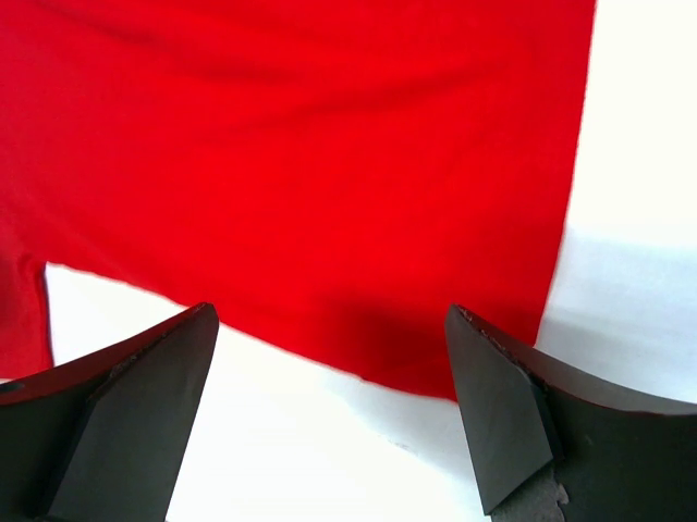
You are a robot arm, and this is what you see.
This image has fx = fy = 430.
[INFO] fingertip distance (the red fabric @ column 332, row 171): 0.097 metres
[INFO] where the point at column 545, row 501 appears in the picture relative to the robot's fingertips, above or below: below
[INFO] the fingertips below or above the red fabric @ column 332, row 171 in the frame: below
